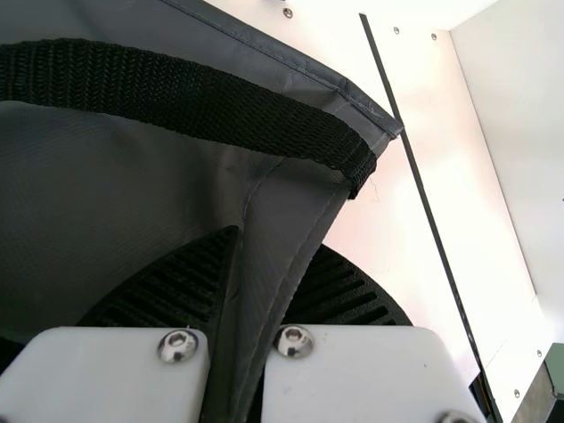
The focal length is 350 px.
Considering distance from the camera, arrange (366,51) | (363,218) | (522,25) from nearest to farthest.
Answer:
(363,218)
(366,51)
(522,25)

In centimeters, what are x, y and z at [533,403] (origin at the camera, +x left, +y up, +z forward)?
(-44.8, -34.3, 62.1)

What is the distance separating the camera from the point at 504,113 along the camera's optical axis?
68.9 centimetres

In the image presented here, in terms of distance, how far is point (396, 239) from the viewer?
47.9 cm

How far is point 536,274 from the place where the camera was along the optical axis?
71.4 cm

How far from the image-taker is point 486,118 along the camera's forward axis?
715 mm

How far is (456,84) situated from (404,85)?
19.5 centimetres

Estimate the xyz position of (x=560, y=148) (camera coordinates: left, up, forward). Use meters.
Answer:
(-0.515, 0.117, 0.634)

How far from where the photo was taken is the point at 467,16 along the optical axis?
686 millimetres

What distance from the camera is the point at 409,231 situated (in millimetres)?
500

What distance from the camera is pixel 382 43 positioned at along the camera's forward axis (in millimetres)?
559

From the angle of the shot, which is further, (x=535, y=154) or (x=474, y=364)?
(x=535, y=154)

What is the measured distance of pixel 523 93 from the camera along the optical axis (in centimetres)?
65.9

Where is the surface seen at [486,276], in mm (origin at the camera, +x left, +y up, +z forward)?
(-358, -114, 607)

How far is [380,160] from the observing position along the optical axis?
49.2 centimetres

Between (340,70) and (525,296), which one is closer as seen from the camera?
(340,70)

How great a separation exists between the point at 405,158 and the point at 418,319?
236 mm

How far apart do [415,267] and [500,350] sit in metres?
0.26

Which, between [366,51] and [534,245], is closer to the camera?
[366,51]

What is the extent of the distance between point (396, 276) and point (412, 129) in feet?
0.81

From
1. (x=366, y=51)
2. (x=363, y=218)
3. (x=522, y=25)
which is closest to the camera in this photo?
(x=363, y=218)

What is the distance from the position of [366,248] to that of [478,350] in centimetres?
29.0

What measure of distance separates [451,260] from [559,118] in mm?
352
